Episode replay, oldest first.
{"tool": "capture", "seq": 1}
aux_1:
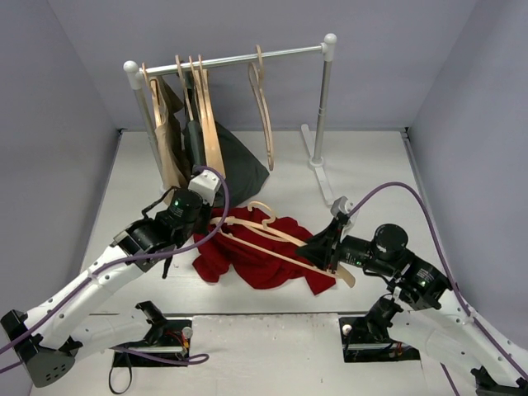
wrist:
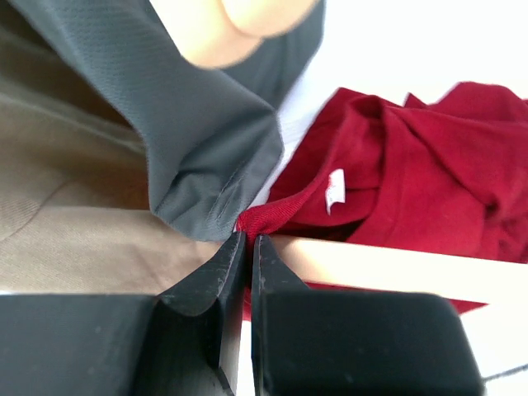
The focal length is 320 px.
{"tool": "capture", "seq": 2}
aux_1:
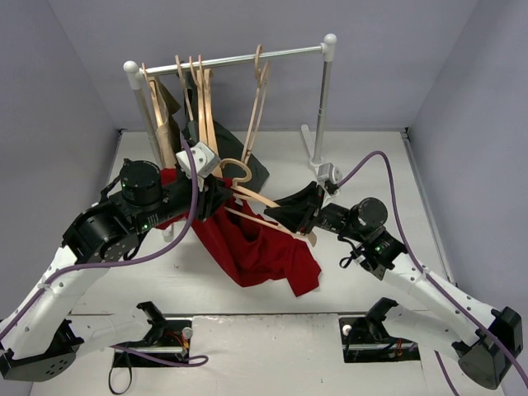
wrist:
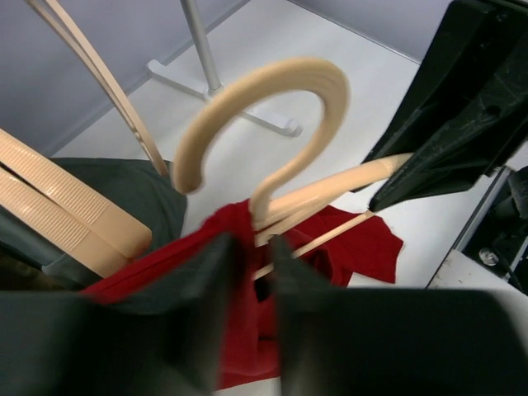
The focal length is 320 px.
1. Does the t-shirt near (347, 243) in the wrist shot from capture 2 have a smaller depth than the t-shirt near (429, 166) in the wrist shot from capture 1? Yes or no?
no
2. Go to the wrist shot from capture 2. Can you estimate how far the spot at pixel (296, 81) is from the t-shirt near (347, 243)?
461 millimetres
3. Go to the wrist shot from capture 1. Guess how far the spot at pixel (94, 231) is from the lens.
271 millimetres
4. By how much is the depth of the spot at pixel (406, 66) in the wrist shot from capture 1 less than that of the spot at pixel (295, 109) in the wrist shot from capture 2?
301 millimetres
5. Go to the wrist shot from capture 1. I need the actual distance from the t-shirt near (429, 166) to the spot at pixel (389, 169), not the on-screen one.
43 millimetres
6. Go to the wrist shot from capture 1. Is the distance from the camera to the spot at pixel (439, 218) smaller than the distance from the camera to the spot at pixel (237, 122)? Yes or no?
no
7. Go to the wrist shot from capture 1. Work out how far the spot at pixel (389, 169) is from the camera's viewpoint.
268 millimetres
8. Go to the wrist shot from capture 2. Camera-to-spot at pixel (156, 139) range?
656 millimetres
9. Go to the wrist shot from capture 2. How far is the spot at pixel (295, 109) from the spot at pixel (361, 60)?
209 millimetres
